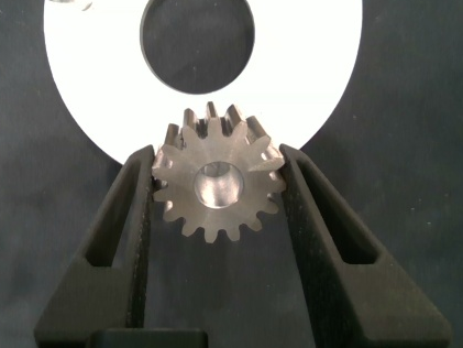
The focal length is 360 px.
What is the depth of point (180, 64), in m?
0.17
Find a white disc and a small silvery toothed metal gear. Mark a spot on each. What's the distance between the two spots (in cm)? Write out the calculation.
White disc: at (288, 88), depth ≈ 15.7 cm
Small silvery toothed metal gear: at (219, 160), depth ≈ 10.6 cm
Difference across the image ≈ 4.9 cm
Depth difference = 15.7 - 10.6 = 5.1 cm
Distance = √(difference across the image² + depth difference²) = √(4.9² + 5.1²) = 7.1 cm
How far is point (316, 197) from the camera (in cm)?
9.9
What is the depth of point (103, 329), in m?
0.07
